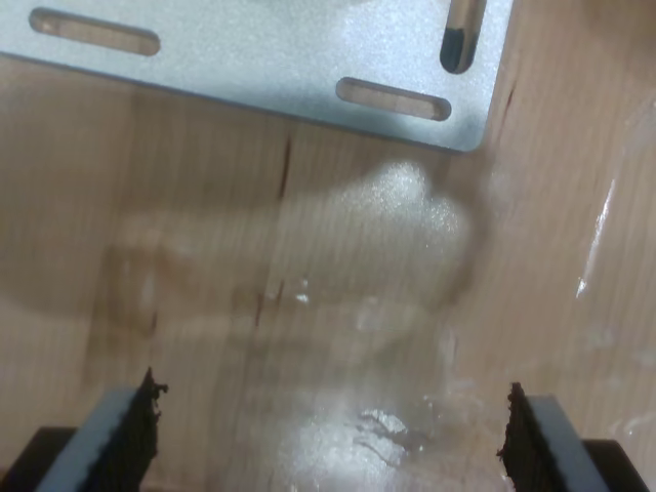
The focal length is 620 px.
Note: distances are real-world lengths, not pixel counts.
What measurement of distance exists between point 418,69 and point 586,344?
10.1 centimetres

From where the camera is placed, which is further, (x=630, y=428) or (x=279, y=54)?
(x=630, y=428)

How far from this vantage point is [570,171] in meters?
0.190

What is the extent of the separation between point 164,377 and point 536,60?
0.473 ft

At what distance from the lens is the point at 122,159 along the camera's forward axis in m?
0.177

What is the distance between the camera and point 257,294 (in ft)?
0.609

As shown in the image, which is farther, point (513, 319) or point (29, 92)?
point (513, 319)

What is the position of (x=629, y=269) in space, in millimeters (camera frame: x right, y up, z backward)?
(92, -8, -196)

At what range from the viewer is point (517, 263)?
0.192m

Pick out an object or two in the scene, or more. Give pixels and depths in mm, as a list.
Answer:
- slotted metal plate (257,52): 175 mm

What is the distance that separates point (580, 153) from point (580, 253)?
0.031 metres

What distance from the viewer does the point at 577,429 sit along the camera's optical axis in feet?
0.661

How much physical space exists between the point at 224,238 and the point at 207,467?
0.071 meters

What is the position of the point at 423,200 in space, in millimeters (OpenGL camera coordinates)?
(26, 13, -187)

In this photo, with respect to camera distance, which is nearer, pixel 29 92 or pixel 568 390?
pixel 29 92

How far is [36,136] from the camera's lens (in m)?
0.174

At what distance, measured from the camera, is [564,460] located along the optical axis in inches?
3.91

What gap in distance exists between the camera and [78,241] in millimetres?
179
